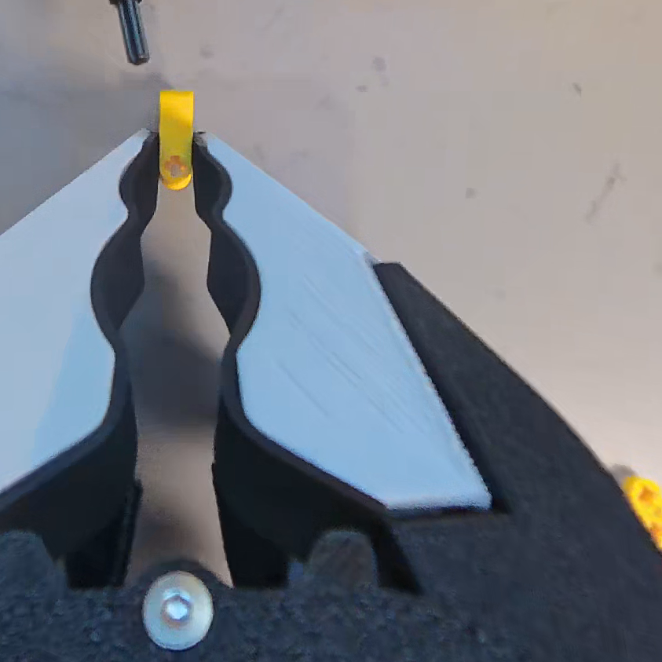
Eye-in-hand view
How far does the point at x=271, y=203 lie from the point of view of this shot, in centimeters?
around 10.7 cm

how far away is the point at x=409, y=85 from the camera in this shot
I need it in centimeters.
around 16.3 cm

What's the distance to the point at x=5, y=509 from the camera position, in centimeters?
around 6.2 cm

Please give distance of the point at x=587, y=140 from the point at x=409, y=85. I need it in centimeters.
around 4.9 cm

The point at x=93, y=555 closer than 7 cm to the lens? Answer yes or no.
no

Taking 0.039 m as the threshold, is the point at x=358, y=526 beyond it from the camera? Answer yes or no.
yes

